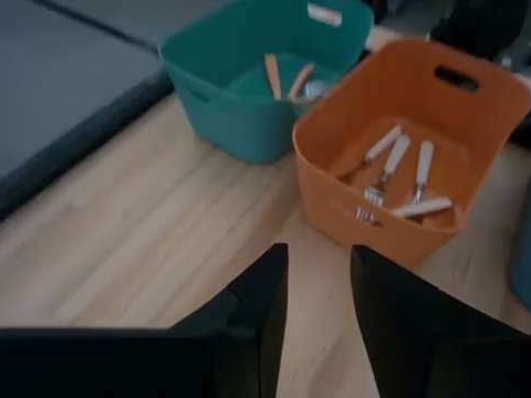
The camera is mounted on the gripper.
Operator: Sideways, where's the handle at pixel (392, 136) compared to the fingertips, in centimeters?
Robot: My estimate is 12.9 centimeters right.
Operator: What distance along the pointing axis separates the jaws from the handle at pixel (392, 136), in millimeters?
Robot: Approx. 411 millimeters.
